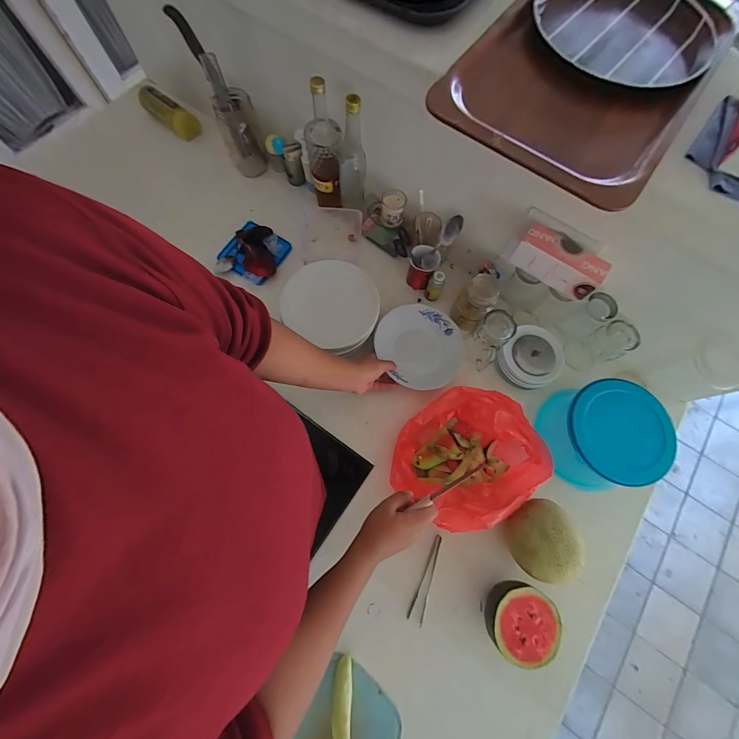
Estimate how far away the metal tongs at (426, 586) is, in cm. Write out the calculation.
Endpoints: (441, 535), (418, 625)
True size ≈ 17.4 cm
Size in pixels = √((441 - 418)² + (625 - 535)²) = 93 px
Focal length ≈ 330 px
Distance = focal length · true size / size in pixels = 330 · 17.4 / 93 = 61.7 cm
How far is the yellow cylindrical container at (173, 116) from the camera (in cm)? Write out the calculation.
Endpoints: (138, 90), (199, 135)
True size ≈ 20.3 cm
Size in pixels = √((199 - 138)² + (135 - 90)²) = 76 px
Distance = focal length · true size / size in pixels = 330 · 20.3 / 76 = 88.1 cm
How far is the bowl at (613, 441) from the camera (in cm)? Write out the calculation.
Endpoints: (535, 430), (675, 430)
True size ≈ 28.2 cm
Size in pixels = 675 - 535 = 140 px
Distance = focal length · true size / size in pixels = 330 · 28.2 / 140 = 66.5 cm
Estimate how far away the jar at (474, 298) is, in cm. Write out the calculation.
Endpoints: (495, 278), (455, 323)
True size ≈ 13.1 cm
Size in pixels = √((495 - 455)² + (323 - 278)²) = 60 px
Distance = focal length · true size / size in pixels = 330 · 13.1 / 60 = 72.0 cm
